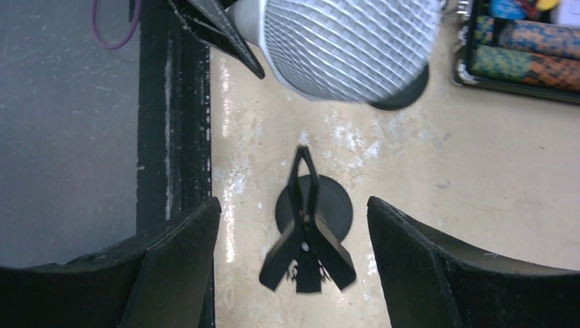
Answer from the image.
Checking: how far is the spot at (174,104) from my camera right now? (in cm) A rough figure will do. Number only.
45
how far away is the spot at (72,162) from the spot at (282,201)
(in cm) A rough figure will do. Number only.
33
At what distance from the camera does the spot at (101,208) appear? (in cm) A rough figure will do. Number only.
44
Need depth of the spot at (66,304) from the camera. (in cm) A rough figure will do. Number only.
5
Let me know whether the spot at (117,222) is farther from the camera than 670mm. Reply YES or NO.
NO
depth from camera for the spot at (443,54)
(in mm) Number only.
435
